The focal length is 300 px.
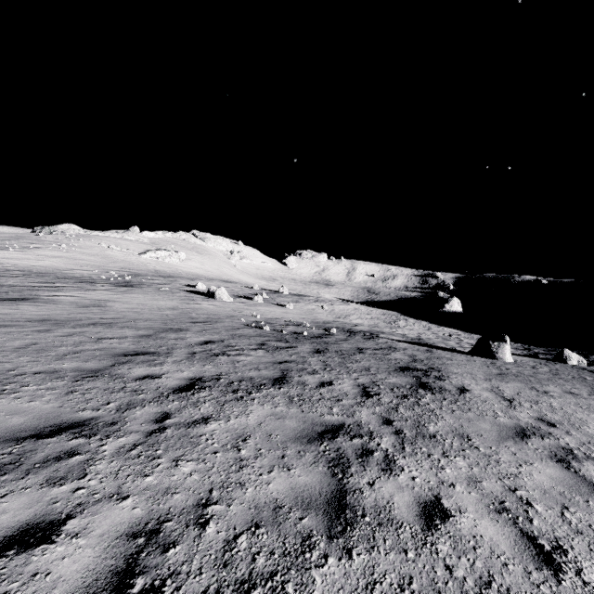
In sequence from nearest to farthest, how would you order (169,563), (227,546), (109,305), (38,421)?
(169,563) → (227,546) → (38,421) → (109,305)

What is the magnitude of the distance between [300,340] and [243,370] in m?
5.76

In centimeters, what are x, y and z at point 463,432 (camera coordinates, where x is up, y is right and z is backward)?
(-263, 322, -574)

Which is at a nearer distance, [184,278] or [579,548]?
[579,548]

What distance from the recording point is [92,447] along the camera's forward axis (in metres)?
3.94

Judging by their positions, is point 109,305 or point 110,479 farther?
point 109,305

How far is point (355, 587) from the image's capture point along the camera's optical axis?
2.54 metres

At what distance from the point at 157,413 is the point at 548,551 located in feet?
17.9

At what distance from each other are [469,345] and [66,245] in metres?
58.9

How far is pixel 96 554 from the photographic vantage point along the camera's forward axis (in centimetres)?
254

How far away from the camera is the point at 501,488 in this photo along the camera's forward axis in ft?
13.6

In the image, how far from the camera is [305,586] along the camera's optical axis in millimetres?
2500

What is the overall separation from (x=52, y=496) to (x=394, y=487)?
3.94 m

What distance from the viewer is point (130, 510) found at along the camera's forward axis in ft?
9.91

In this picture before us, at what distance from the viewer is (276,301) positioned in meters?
34.3

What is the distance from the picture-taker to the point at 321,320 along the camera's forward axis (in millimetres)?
23594

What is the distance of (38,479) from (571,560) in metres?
5.79

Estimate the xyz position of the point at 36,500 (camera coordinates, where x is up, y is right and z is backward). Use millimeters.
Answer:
(-2062, -2635, -3006)

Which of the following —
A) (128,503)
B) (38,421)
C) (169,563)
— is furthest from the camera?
(38,421)

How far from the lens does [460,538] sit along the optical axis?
321 centimetres

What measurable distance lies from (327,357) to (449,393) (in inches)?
155

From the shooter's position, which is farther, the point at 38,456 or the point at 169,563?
the point at 38,456

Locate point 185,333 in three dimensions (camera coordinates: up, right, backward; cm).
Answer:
(-144, -438, -1163)
